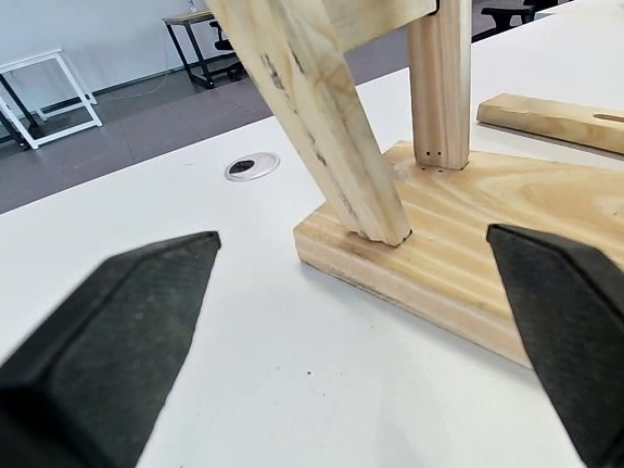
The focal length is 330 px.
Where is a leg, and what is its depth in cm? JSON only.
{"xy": [269, 9], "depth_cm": 11.7}
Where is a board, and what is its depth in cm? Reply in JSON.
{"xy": [441, 275], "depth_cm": 17.2}
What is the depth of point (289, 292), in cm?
22.4
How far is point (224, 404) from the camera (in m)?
0.172
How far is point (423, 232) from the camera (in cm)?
20.0
